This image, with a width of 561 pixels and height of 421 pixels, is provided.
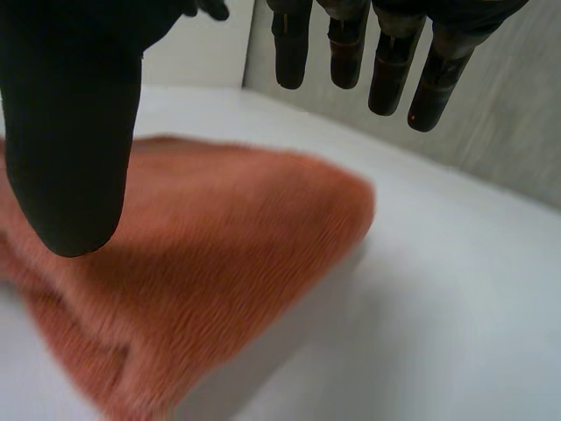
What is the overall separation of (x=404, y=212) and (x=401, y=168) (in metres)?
0.168

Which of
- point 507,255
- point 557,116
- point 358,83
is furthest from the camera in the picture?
point 358,83

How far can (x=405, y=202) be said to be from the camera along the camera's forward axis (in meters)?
0.397

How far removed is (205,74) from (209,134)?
0.392 m

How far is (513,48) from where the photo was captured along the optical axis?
0.491 meters

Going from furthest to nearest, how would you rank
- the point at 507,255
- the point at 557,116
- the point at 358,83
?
the point at 358,83, the point at 557,116, the point at 507,255

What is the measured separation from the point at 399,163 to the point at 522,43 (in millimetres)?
232

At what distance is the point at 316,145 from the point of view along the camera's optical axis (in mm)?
540

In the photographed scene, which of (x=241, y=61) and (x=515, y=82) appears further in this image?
(x=241, y=61)

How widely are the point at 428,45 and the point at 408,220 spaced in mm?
373

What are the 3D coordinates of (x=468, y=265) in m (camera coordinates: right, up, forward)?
(0.166, -0.050, 0.299)

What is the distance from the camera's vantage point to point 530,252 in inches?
13.61

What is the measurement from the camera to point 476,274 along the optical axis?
28.9cm

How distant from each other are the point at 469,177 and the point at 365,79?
26.5 cm

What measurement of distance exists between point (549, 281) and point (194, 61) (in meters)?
0.748

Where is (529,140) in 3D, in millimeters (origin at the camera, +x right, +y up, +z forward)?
(368, 97, 498)

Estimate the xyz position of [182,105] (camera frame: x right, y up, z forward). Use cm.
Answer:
(-16.5, 17.8, 60.2)

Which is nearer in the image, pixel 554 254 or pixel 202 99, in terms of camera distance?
pixel 554 254

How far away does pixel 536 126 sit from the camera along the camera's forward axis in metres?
0.489

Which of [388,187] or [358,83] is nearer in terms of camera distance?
[388,187]

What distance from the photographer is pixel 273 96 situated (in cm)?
84.2

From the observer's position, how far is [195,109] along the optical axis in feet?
1.957

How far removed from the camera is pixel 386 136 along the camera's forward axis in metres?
0.654
